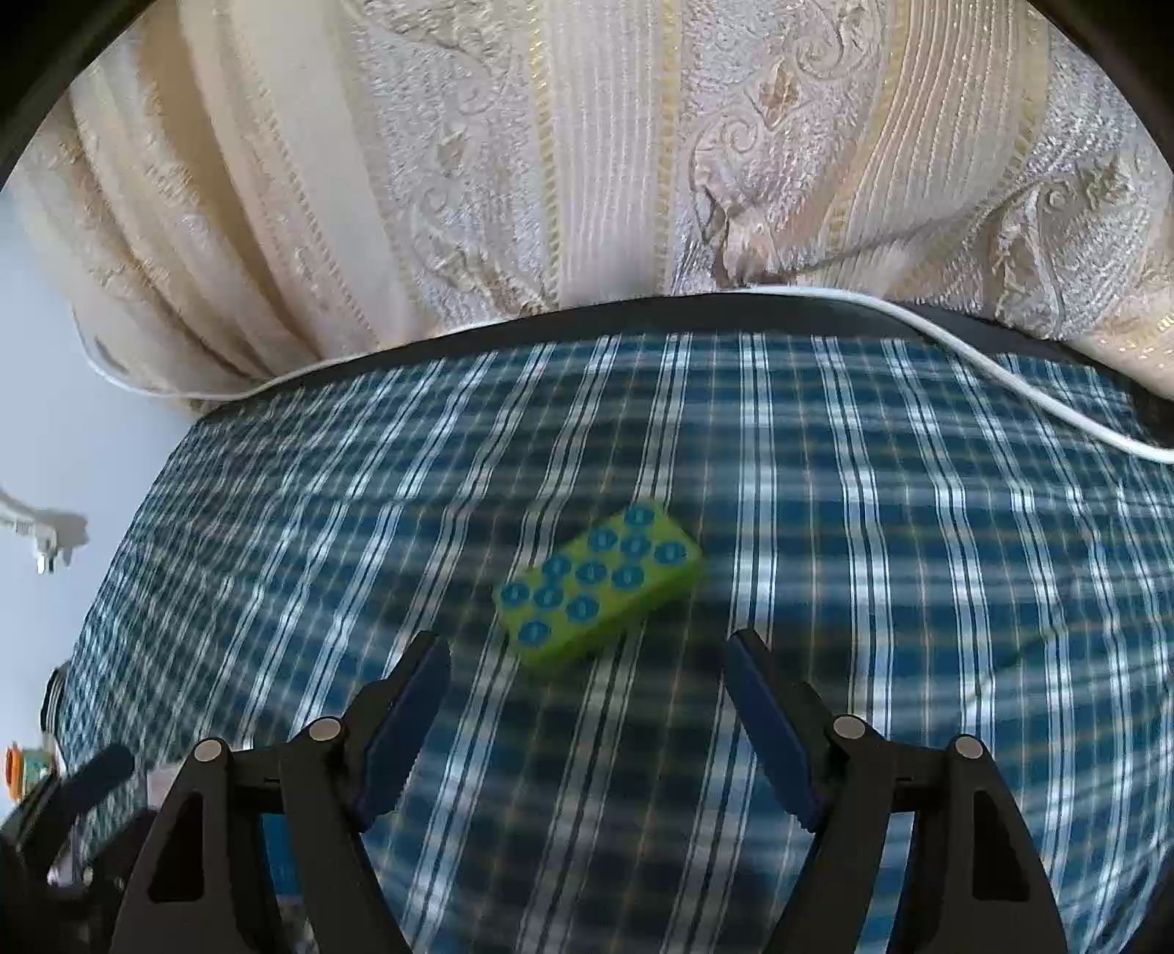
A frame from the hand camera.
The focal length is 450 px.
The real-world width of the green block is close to 32mm.
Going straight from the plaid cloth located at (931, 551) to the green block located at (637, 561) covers 101mm.
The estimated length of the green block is 61mm.
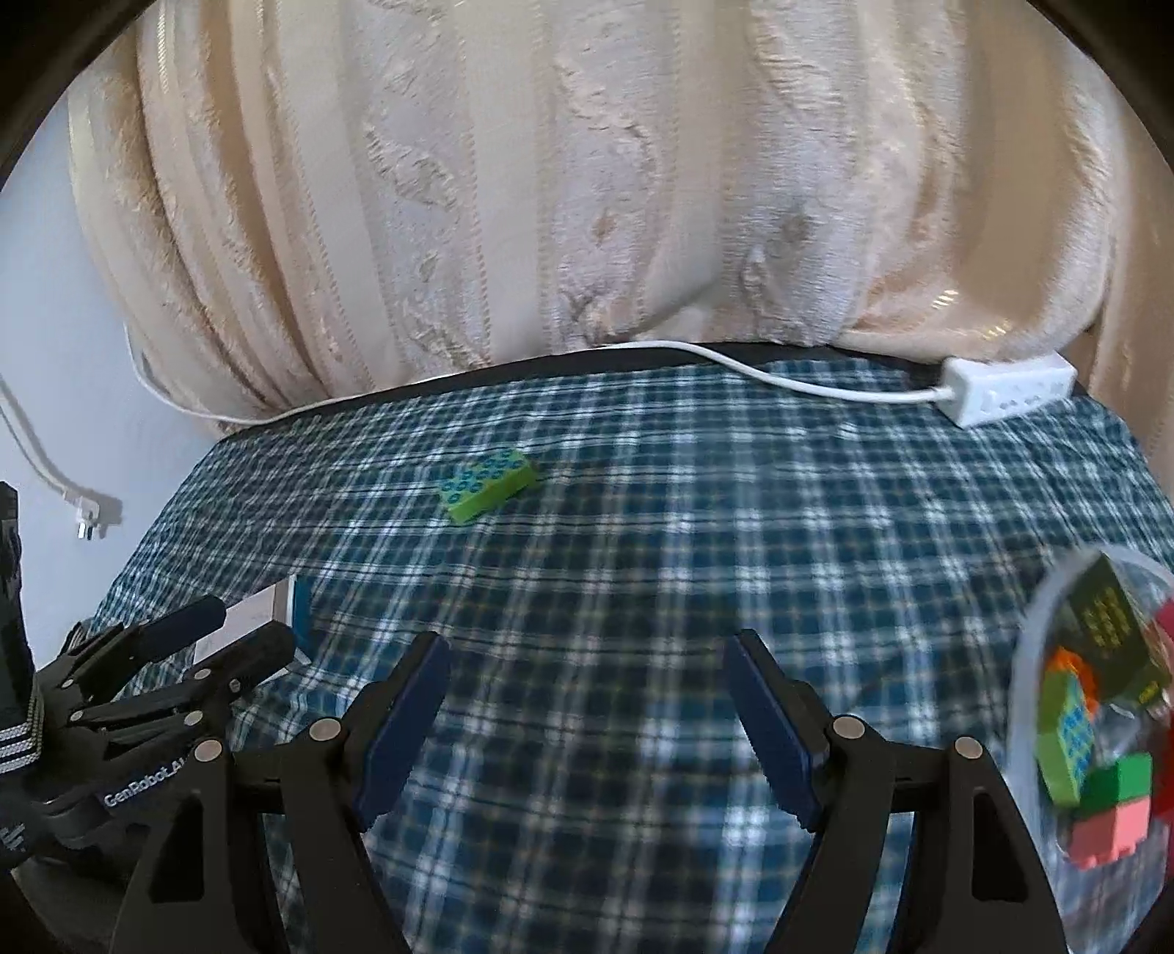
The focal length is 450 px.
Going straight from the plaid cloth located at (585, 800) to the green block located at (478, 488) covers 192mm.
